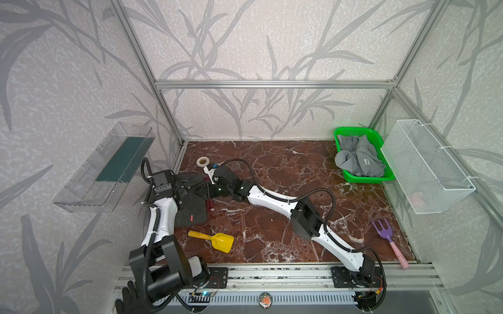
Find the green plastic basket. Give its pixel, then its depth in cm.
(361, 158), 104.8 cm
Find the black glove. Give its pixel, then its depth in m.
(131, 298), 0.702 m
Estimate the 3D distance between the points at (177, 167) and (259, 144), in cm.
51.3
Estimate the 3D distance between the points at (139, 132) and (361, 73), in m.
1.102
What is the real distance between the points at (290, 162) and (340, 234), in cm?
45.7
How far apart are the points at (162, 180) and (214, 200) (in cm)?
35.5
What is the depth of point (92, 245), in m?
0.648
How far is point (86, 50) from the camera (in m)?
0.626
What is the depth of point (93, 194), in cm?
62.2
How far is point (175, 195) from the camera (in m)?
0.622
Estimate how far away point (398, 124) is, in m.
0.797
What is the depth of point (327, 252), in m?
0.823
